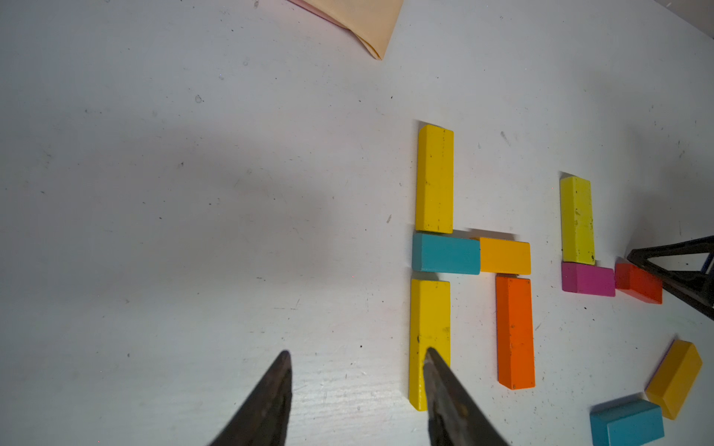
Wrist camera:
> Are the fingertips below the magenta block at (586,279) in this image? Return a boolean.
true
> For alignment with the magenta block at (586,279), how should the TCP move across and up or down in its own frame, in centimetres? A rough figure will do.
right: 24 centimeters and down: 8 centimeters
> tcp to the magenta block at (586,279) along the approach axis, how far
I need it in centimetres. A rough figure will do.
14 centimeters
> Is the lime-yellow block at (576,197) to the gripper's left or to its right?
right
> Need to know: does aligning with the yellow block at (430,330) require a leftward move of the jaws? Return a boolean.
false
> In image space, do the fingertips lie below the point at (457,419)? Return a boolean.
false
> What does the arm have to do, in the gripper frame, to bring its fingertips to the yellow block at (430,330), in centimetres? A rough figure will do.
right: 6 centimeters, down: 8 centimeters and forward: 8 centimeters
